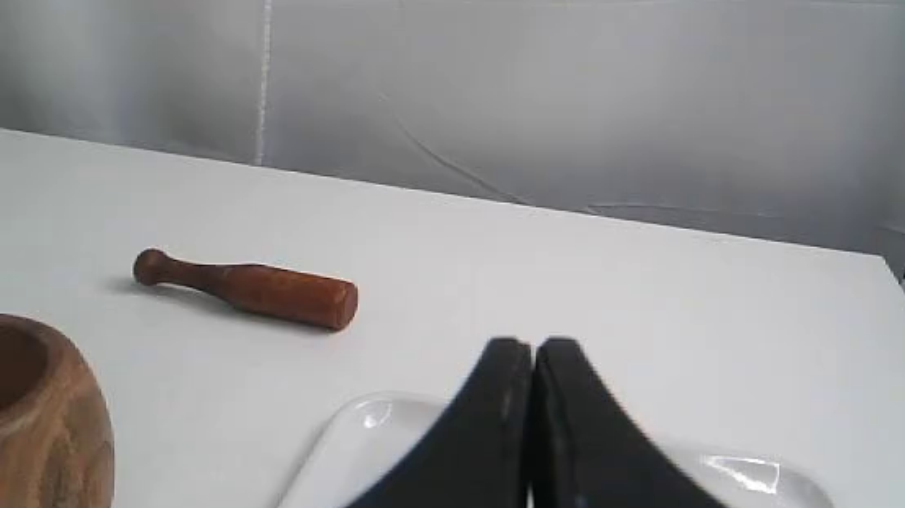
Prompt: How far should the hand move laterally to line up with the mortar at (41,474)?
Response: left by 0.151 meters

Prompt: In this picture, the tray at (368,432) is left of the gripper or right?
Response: left

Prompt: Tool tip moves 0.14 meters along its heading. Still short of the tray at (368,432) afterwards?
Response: yes

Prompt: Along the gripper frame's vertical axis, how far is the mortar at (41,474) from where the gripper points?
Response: down by 0.093 meters

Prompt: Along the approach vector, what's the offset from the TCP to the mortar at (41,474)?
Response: about 0.112 meters

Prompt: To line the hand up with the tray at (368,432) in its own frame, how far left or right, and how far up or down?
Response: left by 0.080 meters, down by 0.186 meters

